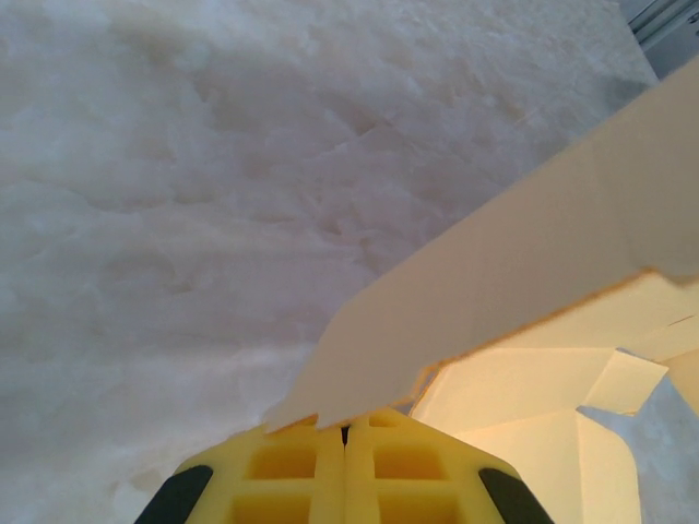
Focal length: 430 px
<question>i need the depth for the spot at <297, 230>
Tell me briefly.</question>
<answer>From the viewpoint of this photo, the spot at <297, 230> is 22.6 centimeters away.</answer>
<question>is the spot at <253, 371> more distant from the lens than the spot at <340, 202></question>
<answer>no</answer>
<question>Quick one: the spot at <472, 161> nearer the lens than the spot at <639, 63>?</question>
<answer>yes</answer>
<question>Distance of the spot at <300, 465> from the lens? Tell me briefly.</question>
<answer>The distance from the camera to the spot at <300, 465> is 7.2 centimeters.</answer>
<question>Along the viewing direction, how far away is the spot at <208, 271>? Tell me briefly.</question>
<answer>Seen from the camera, the spot at <208, 271> lies at a depth of 19.7 centimeters.</answer>
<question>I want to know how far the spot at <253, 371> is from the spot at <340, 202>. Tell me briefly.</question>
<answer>The Euclidean distance from the spot at <253, 371> to the spot at <340, 202> measures 10.7 centimeters.</answer>
